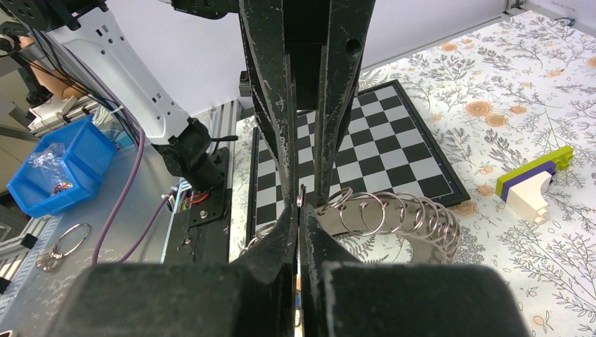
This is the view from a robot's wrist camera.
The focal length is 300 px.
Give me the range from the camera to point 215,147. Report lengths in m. around 0.676 metres
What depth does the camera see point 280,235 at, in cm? around 10.0 centimetres
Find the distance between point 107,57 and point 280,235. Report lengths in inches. around 16.4 inches
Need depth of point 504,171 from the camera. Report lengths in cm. around 41.6 centimetres
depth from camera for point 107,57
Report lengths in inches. around 15.4 inches
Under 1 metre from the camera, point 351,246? yes
